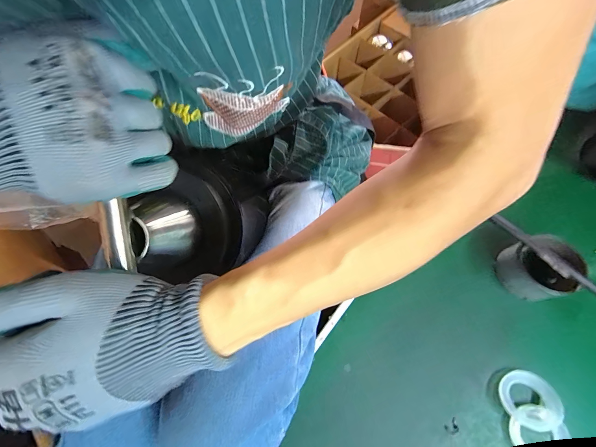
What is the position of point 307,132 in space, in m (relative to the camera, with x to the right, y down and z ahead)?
(0.012, -0.114, 0.349)

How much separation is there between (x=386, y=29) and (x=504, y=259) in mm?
912

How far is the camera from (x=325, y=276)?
6.09 inches

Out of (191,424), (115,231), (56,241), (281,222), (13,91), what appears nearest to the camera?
(13,91)

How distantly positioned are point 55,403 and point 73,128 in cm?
14.2

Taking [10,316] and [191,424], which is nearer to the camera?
[10,316]

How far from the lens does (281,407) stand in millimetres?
221

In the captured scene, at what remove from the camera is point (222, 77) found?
175 millimetres

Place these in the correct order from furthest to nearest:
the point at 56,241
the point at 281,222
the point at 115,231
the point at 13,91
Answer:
the point at 56,241 → the point at 281,222 → the point at 115,231 → the point at 13,91

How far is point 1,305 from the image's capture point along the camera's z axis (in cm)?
14.2

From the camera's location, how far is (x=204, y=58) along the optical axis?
156 millimetres

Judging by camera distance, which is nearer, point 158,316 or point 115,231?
point 158,316

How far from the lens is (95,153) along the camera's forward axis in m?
0.145

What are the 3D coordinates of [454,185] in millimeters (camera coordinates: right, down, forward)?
(81, -20, 142)

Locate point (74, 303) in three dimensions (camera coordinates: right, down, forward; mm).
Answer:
(-117, 42, 146)

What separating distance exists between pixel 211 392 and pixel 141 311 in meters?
0.098

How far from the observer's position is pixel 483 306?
371 mm

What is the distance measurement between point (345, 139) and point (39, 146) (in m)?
0.326

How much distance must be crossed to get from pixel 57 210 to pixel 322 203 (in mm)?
479

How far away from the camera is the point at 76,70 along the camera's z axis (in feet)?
0.453

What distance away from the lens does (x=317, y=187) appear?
36.2 cm

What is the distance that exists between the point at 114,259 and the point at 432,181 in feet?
0.662
